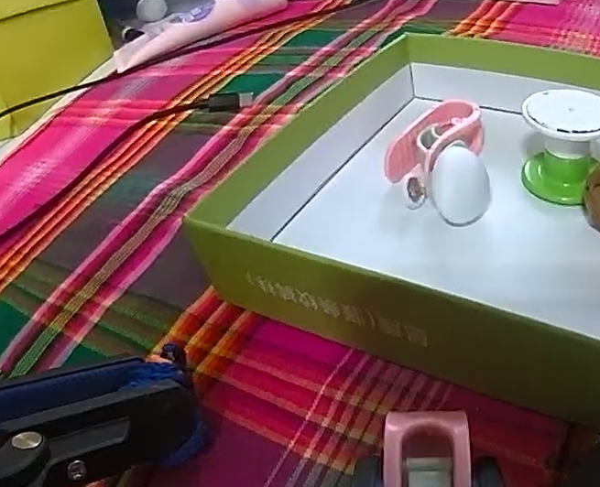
What is the distance between the camera and point x=238, y=60 in meters? A rough figure will do.
0.37 m
How far away does point x=131, y=169 sit from the point where this was shot in meters? A rough figure will do.
0.29 m
When you look at this photo, can you tell me which of the two, point x=550, y=7 or point x=53, y=231, is positioned farther away from the camera that took it?
Point x=550, y=7
